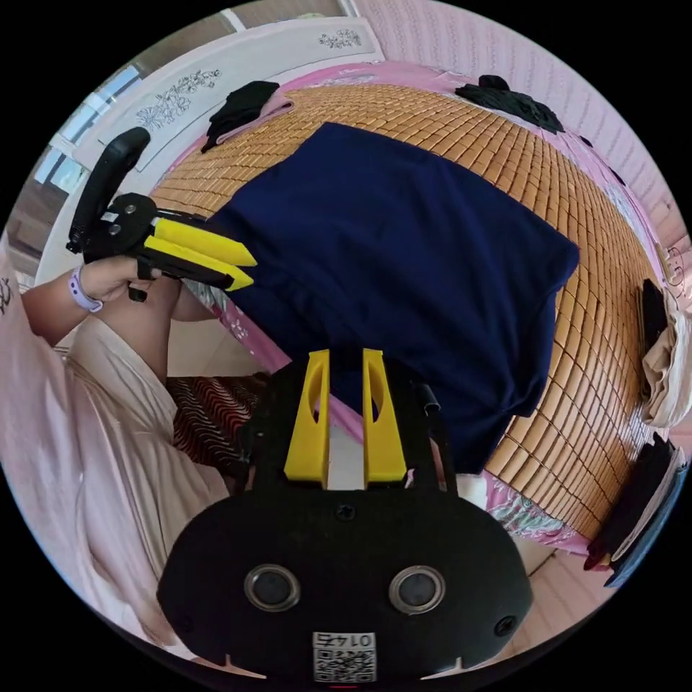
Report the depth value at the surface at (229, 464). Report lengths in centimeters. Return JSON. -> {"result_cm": 23.6}
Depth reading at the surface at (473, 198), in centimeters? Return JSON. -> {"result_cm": 15.5}
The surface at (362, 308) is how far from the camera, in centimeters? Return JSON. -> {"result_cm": 16.5}
